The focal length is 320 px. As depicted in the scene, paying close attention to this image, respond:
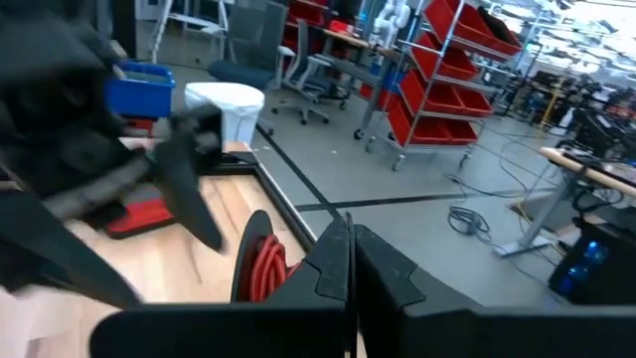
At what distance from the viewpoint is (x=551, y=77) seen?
15.911ft

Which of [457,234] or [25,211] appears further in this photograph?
[457,234]

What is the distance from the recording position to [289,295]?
0.197ft

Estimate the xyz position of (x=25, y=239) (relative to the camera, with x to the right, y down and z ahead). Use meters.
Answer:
(-0.130, 0.026, 0.141)

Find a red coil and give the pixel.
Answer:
(260, 268)

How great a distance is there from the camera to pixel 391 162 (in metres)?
3.228

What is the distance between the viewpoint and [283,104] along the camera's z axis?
147.46 inches

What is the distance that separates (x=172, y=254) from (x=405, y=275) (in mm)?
483

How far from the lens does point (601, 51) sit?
4388 millimetres

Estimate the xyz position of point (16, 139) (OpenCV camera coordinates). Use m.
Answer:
(-0.160, -0.022, 0.168)

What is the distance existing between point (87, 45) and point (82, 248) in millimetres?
103

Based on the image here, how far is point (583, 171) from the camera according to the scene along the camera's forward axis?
173.1cm

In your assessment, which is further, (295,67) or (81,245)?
(295,67)

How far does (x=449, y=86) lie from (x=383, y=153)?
910 millimetres

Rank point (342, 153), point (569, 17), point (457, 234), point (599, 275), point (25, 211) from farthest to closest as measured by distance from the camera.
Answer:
point (569, 17) → point (342, 153) → point (457, 234) → point (599, 275) → point (25, 211)

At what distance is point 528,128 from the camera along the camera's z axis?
530.3cm

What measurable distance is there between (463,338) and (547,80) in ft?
20.232

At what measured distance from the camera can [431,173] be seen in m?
3.269
